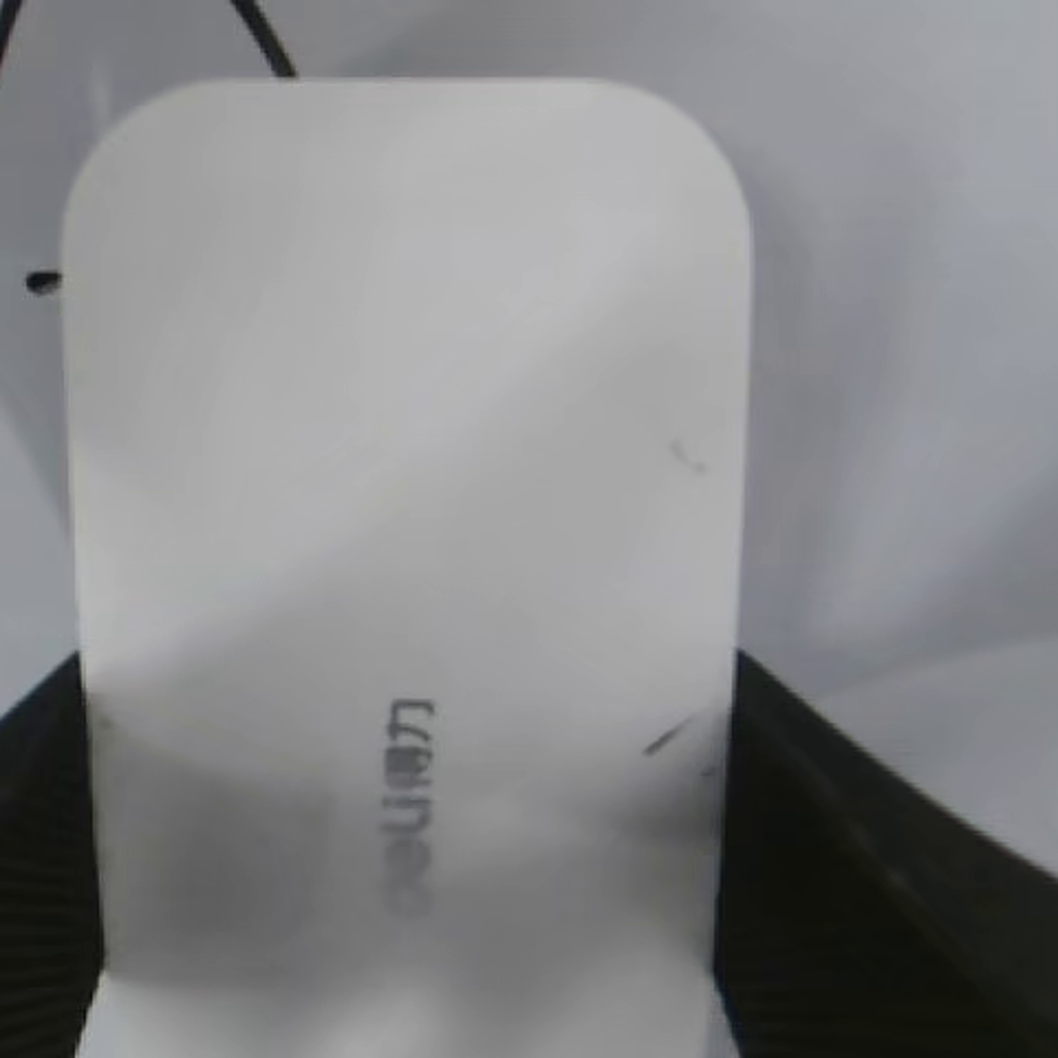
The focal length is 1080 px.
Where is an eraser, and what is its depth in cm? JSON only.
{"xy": [404, 439], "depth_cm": 9.5}
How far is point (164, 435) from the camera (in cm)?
9.6
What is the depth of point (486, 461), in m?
0.10
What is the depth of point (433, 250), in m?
0.09
